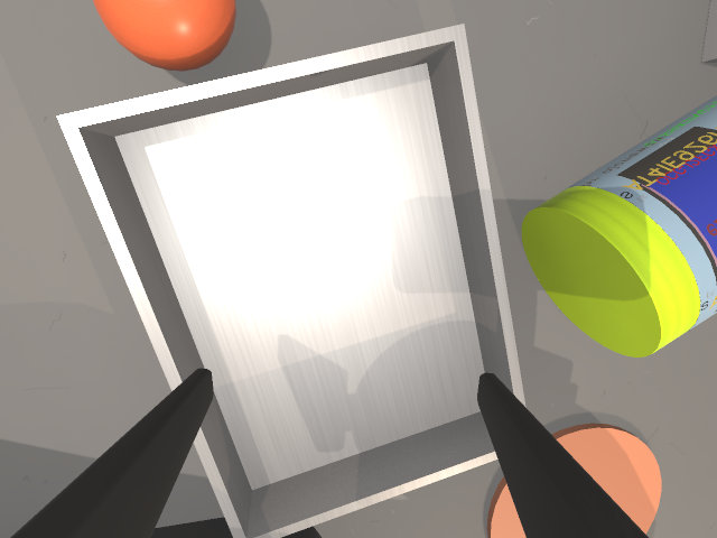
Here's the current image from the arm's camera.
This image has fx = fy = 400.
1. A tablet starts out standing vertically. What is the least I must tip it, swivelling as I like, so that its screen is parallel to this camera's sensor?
about 74 deg
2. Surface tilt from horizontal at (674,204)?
about 41 deg
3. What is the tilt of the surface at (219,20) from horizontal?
about 65 deg
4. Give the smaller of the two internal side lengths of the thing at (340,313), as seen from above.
about 117 millimeters
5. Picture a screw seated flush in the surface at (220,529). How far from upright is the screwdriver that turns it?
about 90 deg
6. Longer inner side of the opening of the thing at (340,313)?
about 155 millimeters
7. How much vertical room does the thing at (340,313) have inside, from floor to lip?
about 26 millimeters
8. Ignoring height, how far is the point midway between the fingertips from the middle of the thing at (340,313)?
about 11 millimeters
